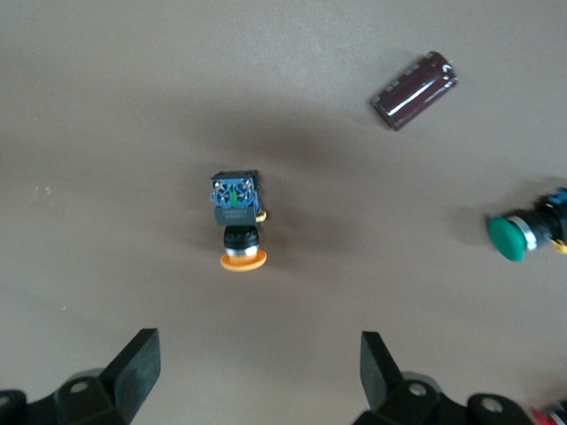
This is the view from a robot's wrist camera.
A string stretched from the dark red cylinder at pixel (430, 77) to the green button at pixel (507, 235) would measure 138 mm.
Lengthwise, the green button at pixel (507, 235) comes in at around 37 mm.
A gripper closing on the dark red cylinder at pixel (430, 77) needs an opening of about 28 mm.
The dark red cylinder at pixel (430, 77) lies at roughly 229 mm from the camera.
